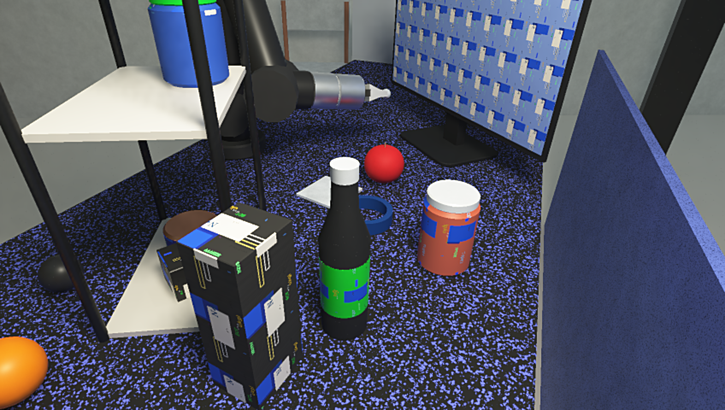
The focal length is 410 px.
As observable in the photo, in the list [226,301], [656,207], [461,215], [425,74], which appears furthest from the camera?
[425,74]

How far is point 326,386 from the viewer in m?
0.462

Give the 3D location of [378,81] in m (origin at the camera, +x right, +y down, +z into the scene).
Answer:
(0.060, -0.468, 1.562)

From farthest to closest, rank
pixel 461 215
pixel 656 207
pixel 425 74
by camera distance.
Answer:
pixel 425 74 → pixel 656 207 → pixel 461 215

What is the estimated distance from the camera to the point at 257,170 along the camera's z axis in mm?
693

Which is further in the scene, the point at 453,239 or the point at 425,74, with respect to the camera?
the point at 425,74

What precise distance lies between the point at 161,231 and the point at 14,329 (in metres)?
0.230

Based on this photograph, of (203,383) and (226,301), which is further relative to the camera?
(203,383)

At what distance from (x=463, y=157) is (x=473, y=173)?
0.213 ft

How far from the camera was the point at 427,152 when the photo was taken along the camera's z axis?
3.249 feet

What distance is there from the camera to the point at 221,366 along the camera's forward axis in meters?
0.429

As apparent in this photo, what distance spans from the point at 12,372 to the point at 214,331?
0.680 feet

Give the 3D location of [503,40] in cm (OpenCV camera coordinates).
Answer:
(27.5, -32.1, 80.6)

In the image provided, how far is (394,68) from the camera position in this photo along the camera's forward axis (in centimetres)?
119.7

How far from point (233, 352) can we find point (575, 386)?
2.527 feet

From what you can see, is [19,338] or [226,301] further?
[19,338]

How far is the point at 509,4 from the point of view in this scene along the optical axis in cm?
77.3

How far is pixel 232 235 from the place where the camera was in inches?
14.44

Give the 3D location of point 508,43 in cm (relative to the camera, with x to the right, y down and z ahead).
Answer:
(28.1, -31.1, 79.6)

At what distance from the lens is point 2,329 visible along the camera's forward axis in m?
0.520

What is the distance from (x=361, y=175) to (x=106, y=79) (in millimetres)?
503

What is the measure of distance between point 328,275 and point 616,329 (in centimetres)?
54.0

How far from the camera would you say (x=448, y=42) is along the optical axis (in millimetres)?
956
